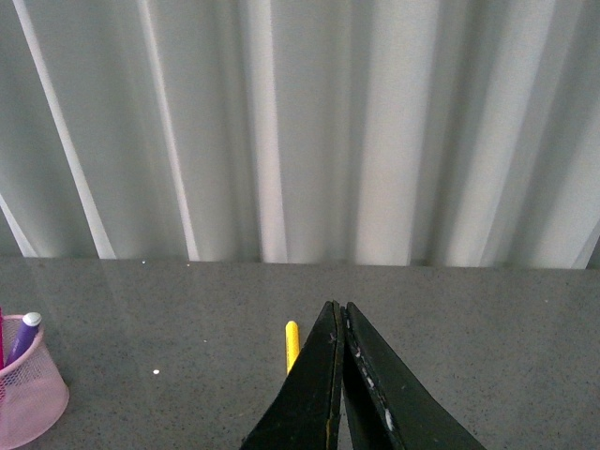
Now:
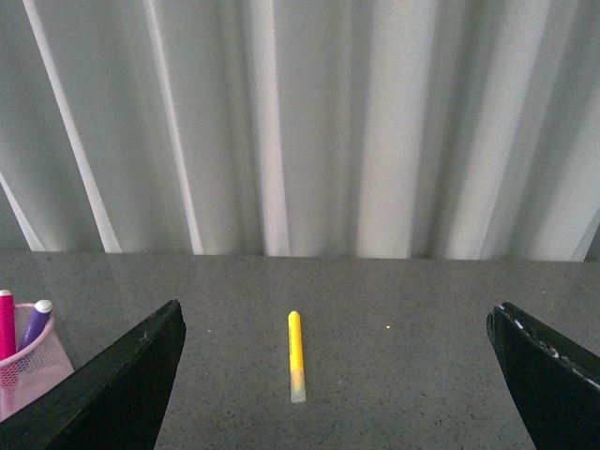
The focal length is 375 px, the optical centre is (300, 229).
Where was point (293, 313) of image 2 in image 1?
[291, 323]
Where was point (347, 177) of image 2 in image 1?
[346, 183]
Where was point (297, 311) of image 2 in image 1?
[295, 321]
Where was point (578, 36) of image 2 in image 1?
[582, 41]
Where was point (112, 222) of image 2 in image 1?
[106, 228]
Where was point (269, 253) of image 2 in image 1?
[266, 260]
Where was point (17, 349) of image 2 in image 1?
[4, 363]
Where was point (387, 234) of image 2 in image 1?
[387, 241]
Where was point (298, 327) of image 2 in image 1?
[296, 338]
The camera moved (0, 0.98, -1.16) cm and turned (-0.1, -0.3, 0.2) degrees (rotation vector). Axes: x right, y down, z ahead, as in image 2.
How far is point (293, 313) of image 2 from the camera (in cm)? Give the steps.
In image 1: (291, 323)
Lens distortion: small
Without the rotation = (291, 323) rotated by (0.1, 0.3, -0.2) degrees = (293, 322)
Shift in y = 322 − 313 = 9 px, too small to triangulate
Estimated depth ≈ 50.9 cm
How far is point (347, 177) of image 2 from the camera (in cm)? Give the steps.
In image 1: (346, 183)
Lens distortion: small
Without the rotation = (346, 183) rotated by (0.1, 0.3, -0.2) degrees = (348, 182)
Shift in y = 182 − 177 = 5 px, too small to triangulate
Estimated depth ≈ 63.1 cm
